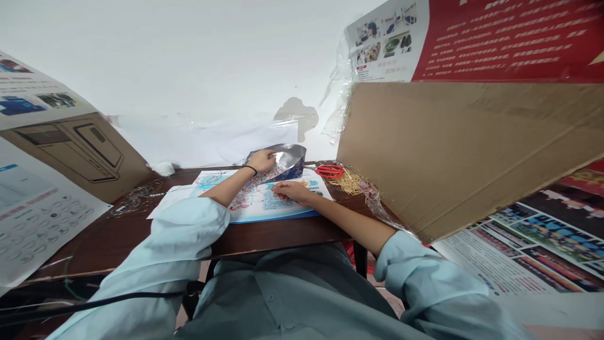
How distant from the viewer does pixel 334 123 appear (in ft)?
1.72

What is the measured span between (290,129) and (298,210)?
345 mm

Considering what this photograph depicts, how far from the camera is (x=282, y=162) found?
0.57m

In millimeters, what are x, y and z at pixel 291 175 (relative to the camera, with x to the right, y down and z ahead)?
(-27, 19, 497)

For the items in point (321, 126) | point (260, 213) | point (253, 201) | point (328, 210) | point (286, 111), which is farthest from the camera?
point (321, 126)

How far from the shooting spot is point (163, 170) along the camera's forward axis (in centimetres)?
50.8

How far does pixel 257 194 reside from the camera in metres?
0.44

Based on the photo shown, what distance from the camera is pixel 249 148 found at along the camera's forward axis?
1.738 feet

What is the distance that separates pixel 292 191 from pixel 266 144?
0.27 metres

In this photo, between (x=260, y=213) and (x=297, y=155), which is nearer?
(x=260, y=213)

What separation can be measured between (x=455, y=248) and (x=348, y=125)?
462 mm

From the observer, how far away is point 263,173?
524mm

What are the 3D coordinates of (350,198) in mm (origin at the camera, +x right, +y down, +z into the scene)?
(145, 105, 435)

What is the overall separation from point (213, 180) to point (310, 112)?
436 millimetres

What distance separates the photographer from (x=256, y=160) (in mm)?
409

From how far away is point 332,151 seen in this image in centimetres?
61.0

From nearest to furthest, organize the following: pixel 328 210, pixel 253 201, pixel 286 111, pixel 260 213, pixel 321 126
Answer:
pixel 328 210 → pixel 260 213 → pixel 253 201 → pixel 286 111 → pixel 321 126

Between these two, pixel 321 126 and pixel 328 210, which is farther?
pixel 321 126

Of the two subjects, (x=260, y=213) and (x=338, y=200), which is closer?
(x=260, y=213)

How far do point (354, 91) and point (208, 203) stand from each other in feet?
1.68

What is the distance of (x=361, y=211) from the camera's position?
1.285 ft

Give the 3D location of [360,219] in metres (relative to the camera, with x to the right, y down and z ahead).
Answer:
(0.121, 0.130, 0.302)

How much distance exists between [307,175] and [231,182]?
0.890 ft
